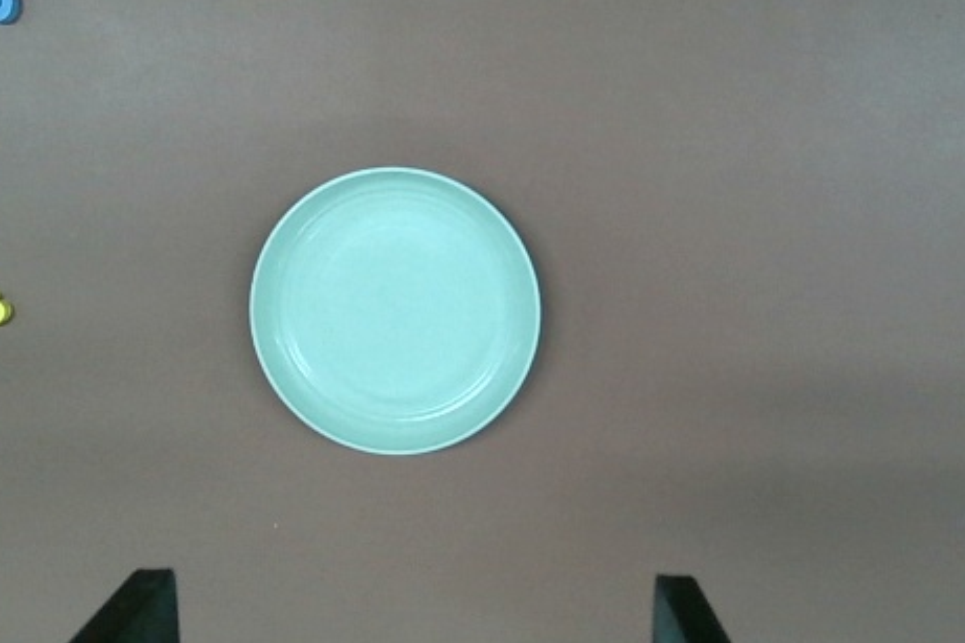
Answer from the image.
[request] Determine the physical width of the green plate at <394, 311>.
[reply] Around 8 in
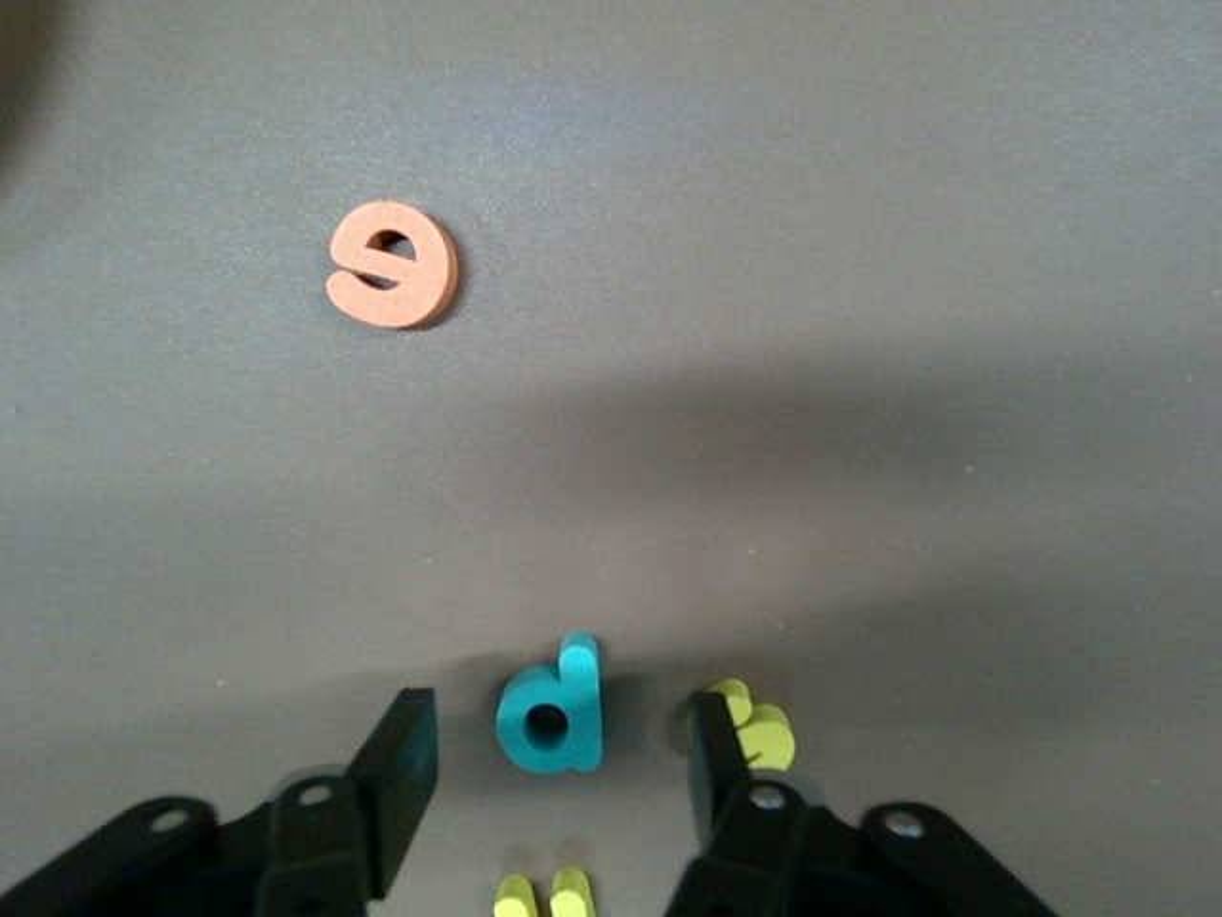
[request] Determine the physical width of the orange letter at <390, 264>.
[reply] Around 1 in
